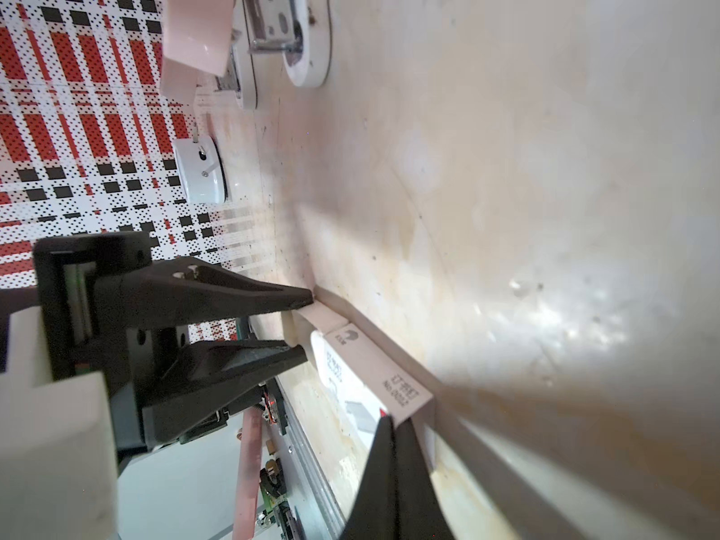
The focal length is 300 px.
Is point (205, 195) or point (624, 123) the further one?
point (205, 195)

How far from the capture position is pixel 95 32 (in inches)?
22.40

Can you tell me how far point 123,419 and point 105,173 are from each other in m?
0.658

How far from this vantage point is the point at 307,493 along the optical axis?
427mm

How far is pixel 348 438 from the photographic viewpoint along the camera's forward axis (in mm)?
192

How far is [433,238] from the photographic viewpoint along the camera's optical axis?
74mm

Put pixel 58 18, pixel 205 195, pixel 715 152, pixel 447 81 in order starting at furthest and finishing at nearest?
pixel 58 18 > pixel 205 195 > pixel 447 81 > pixel 715 152

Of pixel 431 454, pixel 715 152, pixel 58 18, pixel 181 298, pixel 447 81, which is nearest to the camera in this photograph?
pixel 715 152

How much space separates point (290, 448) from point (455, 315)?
482mm

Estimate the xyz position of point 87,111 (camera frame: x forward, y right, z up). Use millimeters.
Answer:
(591, -485, 267)

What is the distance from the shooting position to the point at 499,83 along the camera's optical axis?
0.049m

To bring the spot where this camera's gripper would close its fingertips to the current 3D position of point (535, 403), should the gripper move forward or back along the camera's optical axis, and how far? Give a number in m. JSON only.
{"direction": "back", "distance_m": 0.035}

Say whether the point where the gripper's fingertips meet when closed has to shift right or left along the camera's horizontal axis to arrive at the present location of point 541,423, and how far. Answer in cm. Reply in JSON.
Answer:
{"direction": "right", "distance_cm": 2.9}

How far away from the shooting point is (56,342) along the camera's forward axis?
0.131 metres

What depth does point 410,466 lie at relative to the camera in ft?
0.234

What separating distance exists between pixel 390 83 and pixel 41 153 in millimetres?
762

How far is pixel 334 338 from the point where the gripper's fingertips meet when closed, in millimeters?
44

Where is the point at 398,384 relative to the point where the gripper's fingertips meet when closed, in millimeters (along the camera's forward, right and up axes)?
(4, 4, 14)

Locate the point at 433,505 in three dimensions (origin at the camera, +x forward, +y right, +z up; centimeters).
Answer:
(6.1, 1.5, -4.5)

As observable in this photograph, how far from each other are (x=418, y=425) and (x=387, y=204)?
63mm

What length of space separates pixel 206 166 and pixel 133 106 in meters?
0.344

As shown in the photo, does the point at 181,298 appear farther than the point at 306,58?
Yes

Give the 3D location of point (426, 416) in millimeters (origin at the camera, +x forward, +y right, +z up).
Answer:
(92, 21, -42)

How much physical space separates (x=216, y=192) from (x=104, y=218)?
0.360 metres

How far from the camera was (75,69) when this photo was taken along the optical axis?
0.570m

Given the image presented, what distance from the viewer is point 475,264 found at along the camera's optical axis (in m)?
0.064

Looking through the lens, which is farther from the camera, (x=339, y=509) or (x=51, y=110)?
(x=51, y=110)
